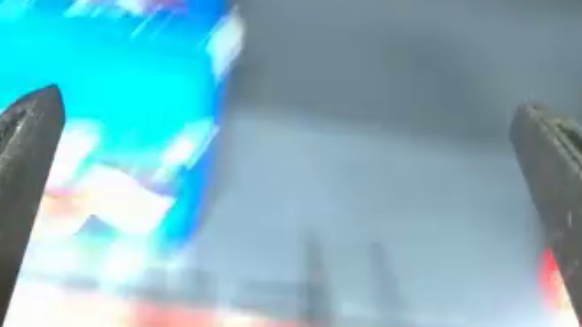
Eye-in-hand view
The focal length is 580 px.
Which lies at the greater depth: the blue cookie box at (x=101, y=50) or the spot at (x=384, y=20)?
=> spot at (x=384, y=20)
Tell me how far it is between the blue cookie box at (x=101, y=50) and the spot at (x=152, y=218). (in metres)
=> 0.083
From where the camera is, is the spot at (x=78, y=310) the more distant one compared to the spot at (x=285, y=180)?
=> no
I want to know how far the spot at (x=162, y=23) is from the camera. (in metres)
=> 0.248
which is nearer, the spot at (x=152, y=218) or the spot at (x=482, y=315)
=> spot at (x=152, y=218)
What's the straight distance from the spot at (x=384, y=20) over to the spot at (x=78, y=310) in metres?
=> 0.285
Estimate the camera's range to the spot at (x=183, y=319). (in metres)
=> 0.278
